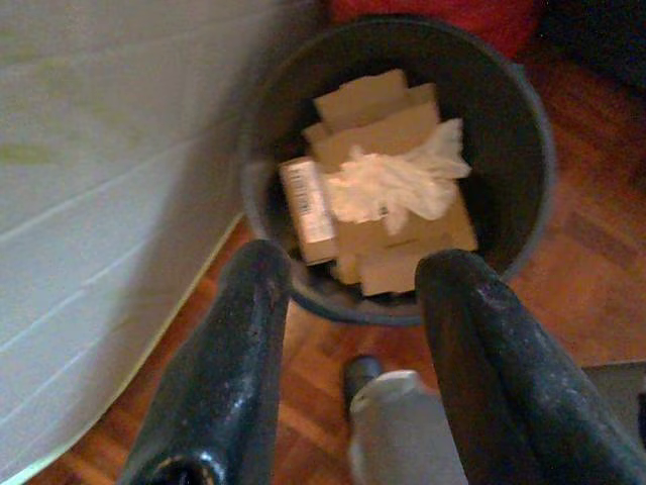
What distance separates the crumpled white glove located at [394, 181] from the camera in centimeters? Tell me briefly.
Its depth is about 47.5 cm.
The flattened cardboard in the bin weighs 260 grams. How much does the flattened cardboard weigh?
The flattened cardboard weighs 260 grams.
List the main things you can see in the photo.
Dark round bin, cardboard, crumpled white material, small box, wooden floor, pale wall, black gripper fingers
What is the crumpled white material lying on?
Flattened brown cardboard
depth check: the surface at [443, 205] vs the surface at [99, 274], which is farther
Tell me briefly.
It's the surface at [443, 205].
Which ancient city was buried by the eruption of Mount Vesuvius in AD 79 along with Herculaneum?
Pompeii was buried along with Herculaneum.
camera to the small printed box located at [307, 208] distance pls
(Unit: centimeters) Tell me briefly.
47.0 cm.
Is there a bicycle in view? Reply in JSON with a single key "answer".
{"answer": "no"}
